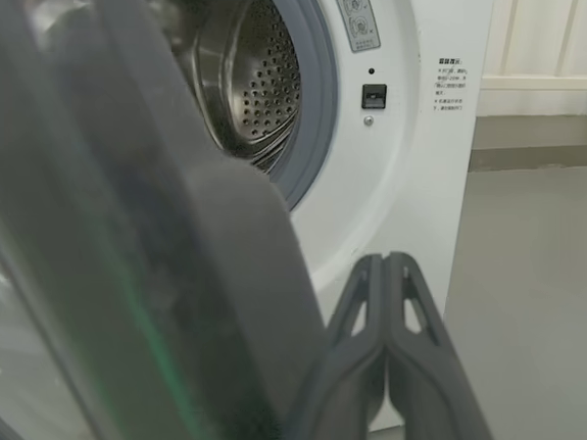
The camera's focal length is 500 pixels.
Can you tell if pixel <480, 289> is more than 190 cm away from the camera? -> no
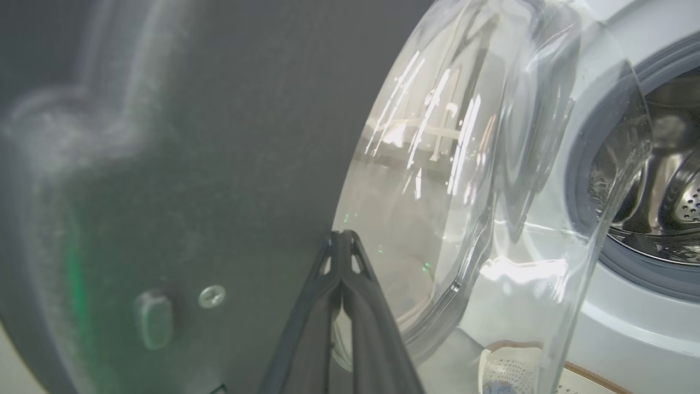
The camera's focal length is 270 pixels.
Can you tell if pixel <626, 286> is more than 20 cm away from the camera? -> yes
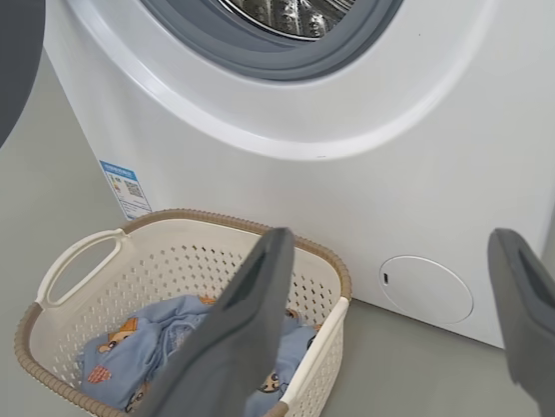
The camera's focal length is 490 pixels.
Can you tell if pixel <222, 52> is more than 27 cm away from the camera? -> yes
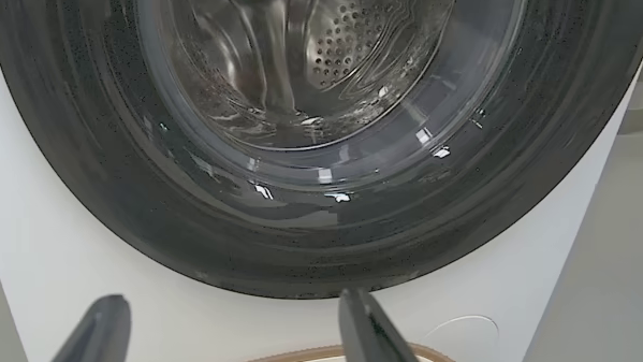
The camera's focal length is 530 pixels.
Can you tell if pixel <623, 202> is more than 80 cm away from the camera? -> yes
